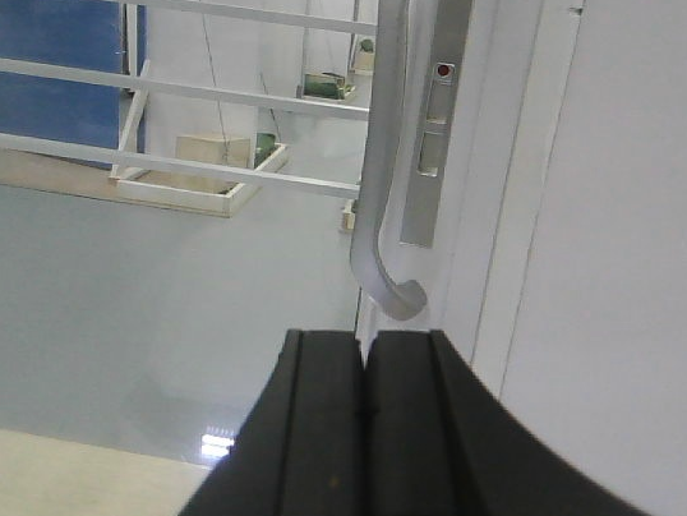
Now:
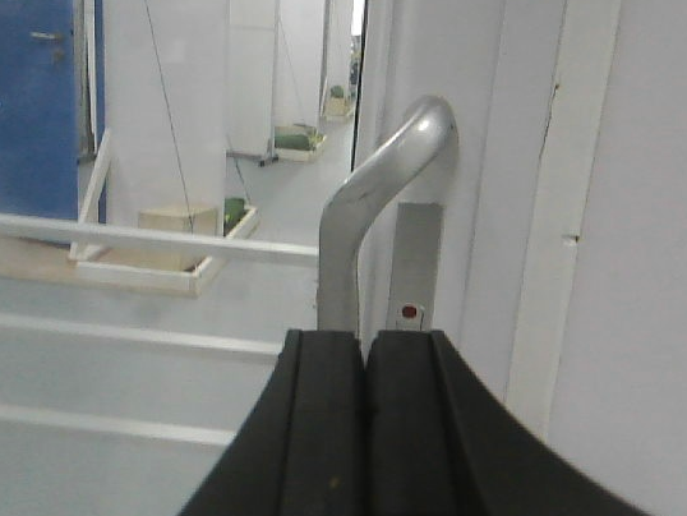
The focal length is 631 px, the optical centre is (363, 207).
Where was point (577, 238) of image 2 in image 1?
[580, 10]
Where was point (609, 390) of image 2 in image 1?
[600, 147]
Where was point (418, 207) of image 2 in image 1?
out of view
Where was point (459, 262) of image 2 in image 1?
[485, 29]
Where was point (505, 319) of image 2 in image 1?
[519, 81]
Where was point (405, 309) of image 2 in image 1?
[441, 70]
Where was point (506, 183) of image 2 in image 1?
out of view
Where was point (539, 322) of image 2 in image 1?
[547, 85]
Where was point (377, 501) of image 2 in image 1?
on the gripper
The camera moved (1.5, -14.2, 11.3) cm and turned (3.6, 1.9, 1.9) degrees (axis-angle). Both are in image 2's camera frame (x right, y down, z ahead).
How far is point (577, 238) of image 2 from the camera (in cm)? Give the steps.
In image 1: (580, 10)
Lens distortion: small
Corrected for the turn = (580, 10) rotated by (-3.6, -1.9, -1.9) degrees = (547, 48)
Shift in y = 48 - 238 = -190 px
Pixels from centre = 48 - 207 = -159 px
Depth = (focal length * move down - pixels from centre * move ahead) / shift = (631 * (-14.2) - (-159) * 11.3) / (-190) = (-8960.2 - (-1796.7)) / (-190) = -7163.5 / (-190) = 37.7 cm
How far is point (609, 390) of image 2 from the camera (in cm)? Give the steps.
In image 1: (600, 147)
Lens distortion: small
Corrected for the turn = (600, 147) rotated by (-3.6, -1.9, -1.9) degrees = (574, 180)
Shift in y = 180 - 390 = -210 px
Pixels from centre = 180 - 207 = -27 px
Depth = (focal length * move down - pixels from centre * move ahead) / shift = (631 * (-14.2) - (-27) * 11.3) / (-210) = (-8960.2 - (-305.1)) / (-210) = -8655.1 / (-210) = 41.2 cm
